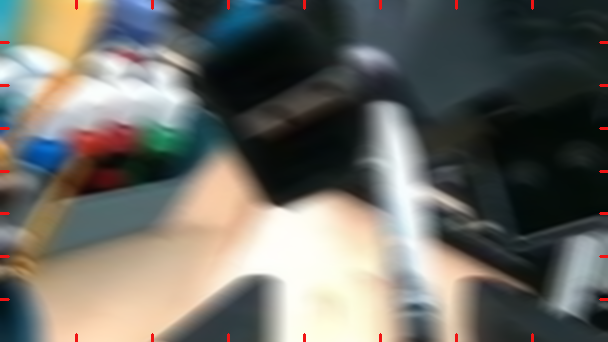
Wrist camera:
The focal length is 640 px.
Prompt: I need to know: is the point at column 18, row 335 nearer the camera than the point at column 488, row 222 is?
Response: Yes.

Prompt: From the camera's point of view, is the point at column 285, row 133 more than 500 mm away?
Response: No.

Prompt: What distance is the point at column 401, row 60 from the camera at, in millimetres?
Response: 127 mm.

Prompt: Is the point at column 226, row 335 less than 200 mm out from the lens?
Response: Yes.

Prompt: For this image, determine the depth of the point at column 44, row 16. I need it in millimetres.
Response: 369 mm.

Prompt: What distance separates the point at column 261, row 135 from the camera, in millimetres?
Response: 221 mm.

